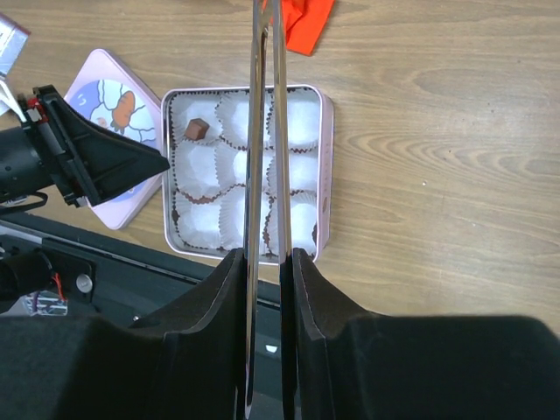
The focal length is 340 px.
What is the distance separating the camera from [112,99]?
0.45 metres

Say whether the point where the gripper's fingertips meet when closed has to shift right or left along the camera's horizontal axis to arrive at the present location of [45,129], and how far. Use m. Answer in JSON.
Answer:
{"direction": "left", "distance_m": 0.187}

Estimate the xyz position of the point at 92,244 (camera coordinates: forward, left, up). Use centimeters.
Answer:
(51.3, 28.6, -4.9)

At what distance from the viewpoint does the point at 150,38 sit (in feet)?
1.41

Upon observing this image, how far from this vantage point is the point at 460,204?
1.152 feet

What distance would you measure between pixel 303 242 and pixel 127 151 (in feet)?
0.68

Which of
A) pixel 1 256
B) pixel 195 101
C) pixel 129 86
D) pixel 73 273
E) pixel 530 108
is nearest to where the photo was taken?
pixel 530 108

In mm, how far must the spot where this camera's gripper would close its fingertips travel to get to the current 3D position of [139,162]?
246

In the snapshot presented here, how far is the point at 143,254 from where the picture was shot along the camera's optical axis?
0.49 metres

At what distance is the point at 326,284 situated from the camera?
0.329 feet

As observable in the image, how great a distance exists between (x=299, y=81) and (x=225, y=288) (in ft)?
1.08

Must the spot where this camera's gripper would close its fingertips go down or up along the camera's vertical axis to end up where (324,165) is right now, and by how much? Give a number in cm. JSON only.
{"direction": "up", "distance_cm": 6.7}

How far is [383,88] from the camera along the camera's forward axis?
356mm

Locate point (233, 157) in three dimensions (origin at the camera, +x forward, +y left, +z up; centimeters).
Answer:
(39.5, 5.6, 6.3)

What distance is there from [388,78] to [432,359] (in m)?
0.37

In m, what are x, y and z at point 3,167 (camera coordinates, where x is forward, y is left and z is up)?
(0.273, 0.225, 0.036)

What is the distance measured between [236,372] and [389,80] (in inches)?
13.03

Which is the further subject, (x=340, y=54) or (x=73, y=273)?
(x=73, y=273)

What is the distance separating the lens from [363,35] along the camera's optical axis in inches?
13.94

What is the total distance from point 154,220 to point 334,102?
28.3 cm

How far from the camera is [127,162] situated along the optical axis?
0.33 m

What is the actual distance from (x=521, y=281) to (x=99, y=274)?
0.55 m

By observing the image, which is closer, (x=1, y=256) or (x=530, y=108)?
(x=530, y=108)

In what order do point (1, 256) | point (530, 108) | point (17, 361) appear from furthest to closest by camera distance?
point (1, 256) > point (530, 108) > point (17, 361)

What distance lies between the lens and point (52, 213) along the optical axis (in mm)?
526

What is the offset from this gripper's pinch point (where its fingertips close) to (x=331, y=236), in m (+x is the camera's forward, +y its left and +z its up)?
(0.249, -0.063, -0.009)

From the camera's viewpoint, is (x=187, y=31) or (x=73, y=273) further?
(x=73, y=273)
